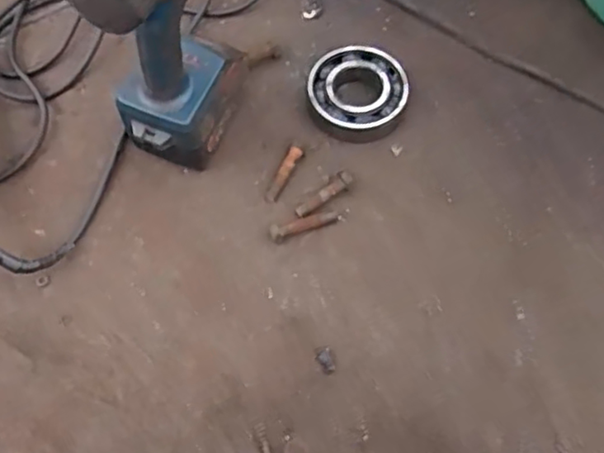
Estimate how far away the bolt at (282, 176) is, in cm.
58.6
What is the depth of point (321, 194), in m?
0.570
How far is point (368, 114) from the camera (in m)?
0.603
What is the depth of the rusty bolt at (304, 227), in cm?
56.6
